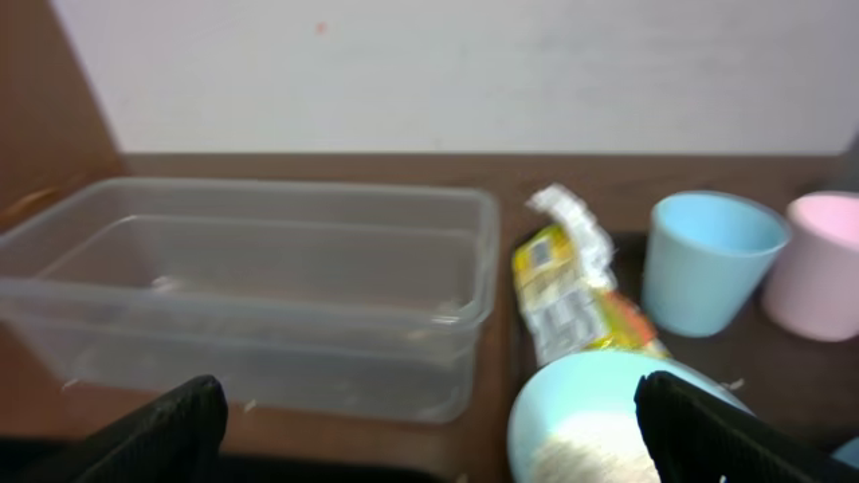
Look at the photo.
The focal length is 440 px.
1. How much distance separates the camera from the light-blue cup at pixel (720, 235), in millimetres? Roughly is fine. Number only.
312
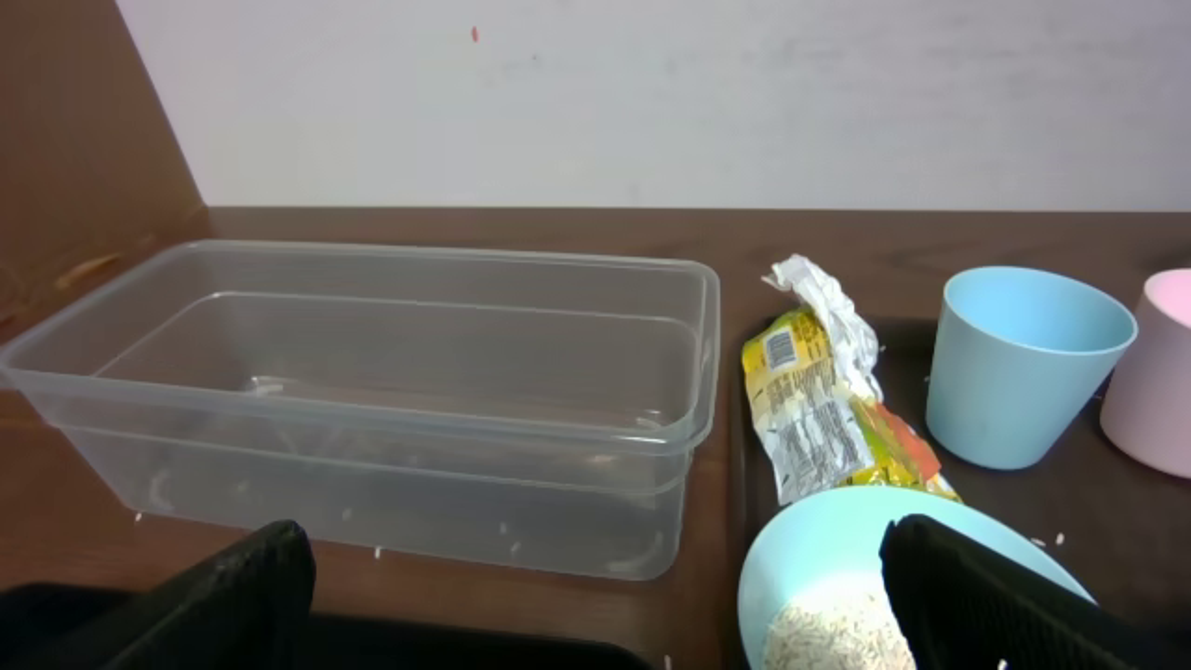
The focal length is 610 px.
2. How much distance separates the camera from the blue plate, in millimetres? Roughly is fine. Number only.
243
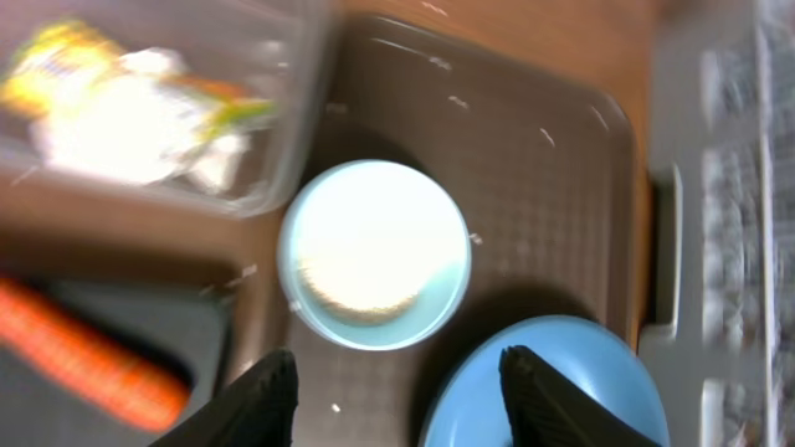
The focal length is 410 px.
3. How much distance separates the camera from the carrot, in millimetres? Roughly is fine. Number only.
220
